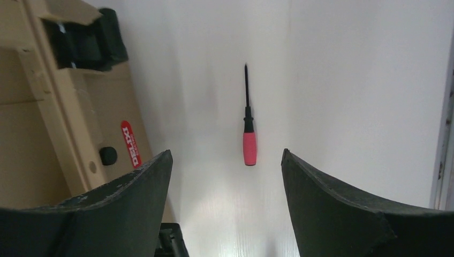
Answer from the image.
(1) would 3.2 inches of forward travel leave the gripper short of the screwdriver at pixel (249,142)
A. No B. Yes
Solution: B
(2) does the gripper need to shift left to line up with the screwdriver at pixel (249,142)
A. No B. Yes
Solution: A
